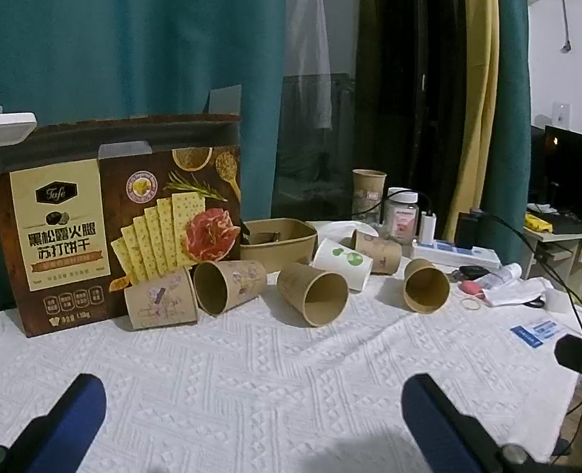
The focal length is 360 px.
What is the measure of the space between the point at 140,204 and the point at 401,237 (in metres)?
0.53

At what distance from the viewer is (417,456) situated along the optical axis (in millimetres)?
264

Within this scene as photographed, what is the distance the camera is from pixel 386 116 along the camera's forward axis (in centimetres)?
126.4

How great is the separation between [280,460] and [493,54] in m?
1.20

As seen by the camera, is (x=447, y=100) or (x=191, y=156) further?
(x=447, y=100)

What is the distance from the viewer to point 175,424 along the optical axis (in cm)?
28.3

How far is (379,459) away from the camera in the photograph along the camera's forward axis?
0.26 metres

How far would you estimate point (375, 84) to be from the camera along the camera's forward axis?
4.148ft

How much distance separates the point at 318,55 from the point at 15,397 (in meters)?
1.50

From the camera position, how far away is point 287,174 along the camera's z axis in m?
1.50

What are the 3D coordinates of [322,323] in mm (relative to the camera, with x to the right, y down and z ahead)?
(42, 111, 462)

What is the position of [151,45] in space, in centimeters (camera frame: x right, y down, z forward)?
(-21.1, -31.1, 49.1)

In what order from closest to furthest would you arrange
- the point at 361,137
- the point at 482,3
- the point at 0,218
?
the point at 0,218 < the point at 482,3 < the point at 361,137

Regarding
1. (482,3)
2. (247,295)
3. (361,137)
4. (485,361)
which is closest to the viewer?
(485,361)

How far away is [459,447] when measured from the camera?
0.235ft

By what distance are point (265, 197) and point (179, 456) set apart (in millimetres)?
493

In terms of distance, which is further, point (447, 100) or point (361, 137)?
point (361, 137)

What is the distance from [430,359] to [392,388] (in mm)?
78

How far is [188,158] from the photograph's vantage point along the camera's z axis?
1.469 feet

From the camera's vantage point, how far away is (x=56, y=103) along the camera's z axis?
1.337 feet

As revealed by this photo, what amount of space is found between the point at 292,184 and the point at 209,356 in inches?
46.61

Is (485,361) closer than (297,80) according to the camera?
Yes

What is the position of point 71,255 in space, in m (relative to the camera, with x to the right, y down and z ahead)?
(-0.264, 0.018, 0.383)
